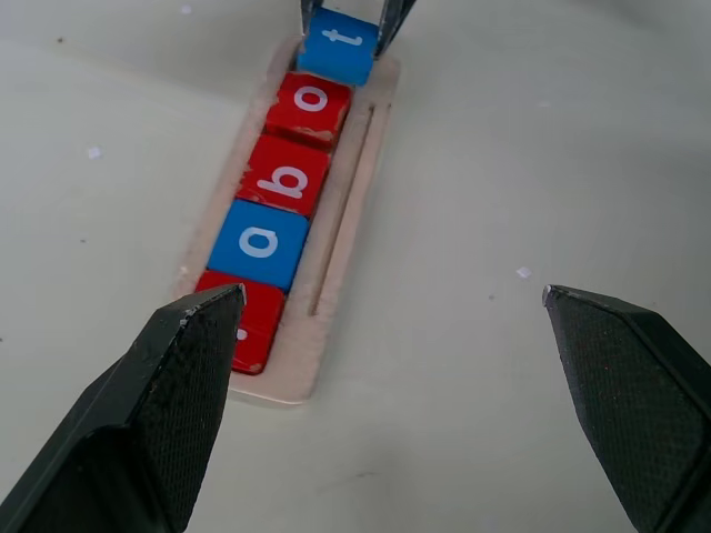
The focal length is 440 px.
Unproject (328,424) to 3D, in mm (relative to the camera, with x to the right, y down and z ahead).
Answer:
(-9, 54, 152)

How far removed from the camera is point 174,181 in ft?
0.608

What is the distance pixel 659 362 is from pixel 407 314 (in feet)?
0.354

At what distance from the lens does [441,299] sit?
0.570ft

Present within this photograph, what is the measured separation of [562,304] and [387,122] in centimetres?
13.9

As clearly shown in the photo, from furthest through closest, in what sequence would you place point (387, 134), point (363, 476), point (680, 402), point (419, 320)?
point (387, 134) > point (419, 320) > point (363, 476) > point (680, 402)

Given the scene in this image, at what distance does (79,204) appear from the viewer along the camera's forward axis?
0.177 meters

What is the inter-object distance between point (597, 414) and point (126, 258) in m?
0.164

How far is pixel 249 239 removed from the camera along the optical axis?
0.165 metres

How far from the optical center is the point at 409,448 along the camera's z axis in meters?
0.151

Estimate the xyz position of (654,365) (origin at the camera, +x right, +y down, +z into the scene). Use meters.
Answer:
(0.046, 0.015, 0.066)

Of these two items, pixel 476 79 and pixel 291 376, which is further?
pixel 476 79

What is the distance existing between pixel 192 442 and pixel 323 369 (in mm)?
89

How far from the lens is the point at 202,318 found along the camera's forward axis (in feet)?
0.253

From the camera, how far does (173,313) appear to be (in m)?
0.074

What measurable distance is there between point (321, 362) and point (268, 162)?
0.083 meters

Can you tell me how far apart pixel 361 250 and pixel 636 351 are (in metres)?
0.119

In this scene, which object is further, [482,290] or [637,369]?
[482,290]

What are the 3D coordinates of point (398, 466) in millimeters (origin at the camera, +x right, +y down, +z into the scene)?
(15, 68, 148)

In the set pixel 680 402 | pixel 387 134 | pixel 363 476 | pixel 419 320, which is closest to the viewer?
pixel 680 402

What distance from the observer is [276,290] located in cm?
15.8

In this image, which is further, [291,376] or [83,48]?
[83,48]

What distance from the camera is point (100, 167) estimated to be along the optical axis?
0.185 metres
